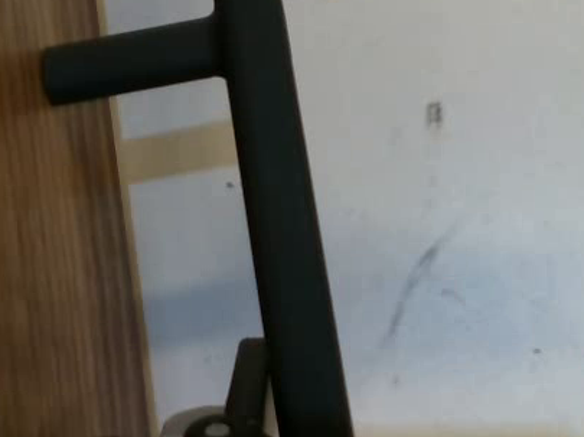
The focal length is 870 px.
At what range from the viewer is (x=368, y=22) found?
262 millimetres

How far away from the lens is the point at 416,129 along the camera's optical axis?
0.254 meters

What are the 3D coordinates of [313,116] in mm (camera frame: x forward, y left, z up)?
(259, -6, 31)

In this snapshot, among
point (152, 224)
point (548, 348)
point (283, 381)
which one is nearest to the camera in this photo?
point (283, 381)

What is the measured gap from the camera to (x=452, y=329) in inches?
9.54

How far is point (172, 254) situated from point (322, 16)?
0.279 ft

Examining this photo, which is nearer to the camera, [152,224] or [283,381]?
[283,381]

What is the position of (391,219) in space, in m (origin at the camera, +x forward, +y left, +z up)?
(0.250, -0.029, 0.000)

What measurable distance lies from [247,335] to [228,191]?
1.68 inches

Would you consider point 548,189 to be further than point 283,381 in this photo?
Yes

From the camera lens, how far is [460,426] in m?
0.237

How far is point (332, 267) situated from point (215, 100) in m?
0.062

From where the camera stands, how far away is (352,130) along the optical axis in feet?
0.841

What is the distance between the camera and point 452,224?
248 mm

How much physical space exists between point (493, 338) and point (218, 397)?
7.8 cm

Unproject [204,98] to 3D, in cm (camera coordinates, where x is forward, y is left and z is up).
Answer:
(26.4, 2.7, 3.6)

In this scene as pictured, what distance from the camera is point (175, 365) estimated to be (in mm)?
250

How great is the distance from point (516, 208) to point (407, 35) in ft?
0.200

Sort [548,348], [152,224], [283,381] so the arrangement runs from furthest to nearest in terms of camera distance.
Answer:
1. [152,224]
2. [548,348]
3. [283,381]

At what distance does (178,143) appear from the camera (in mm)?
262

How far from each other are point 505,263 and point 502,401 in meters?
0.038

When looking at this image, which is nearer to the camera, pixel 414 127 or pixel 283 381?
pixel 283 381

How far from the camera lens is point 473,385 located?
0.239 metres
